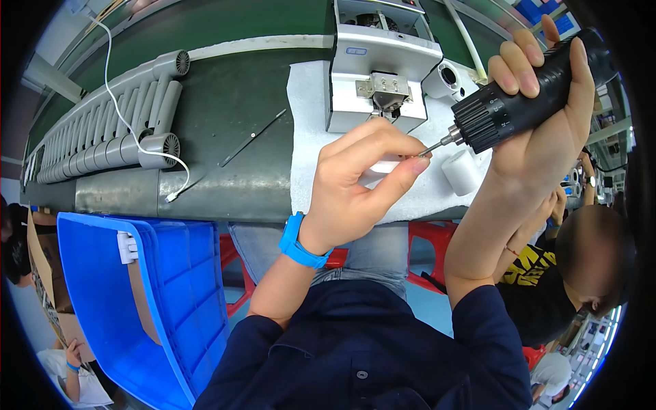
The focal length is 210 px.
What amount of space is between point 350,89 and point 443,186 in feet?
0.723

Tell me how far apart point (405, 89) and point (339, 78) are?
0.079 metres

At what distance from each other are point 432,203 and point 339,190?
0.241 metres

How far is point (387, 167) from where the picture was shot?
14.1 cm

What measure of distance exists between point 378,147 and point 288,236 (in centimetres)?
11.3

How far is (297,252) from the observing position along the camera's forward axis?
0.623 ft

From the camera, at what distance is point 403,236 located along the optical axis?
493mm

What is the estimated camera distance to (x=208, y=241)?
51.7 centimetres

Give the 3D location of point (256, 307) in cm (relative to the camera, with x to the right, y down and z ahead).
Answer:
(-9.5, 15.7, 27.2)

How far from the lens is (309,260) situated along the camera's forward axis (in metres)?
0.190

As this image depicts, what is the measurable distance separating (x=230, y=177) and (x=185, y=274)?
275mm

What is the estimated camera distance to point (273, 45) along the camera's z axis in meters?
0.298

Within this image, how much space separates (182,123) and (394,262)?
53.4 cm

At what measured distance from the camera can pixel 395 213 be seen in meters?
0.303

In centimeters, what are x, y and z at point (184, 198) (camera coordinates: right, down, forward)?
(-21.9, -0.2, 28.9)

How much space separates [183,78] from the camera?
0.290 m

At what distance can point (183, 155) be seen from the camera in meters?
0.293

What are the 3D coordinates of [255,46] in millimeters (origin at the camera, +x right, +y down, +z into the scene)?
(-120, -282, 297)
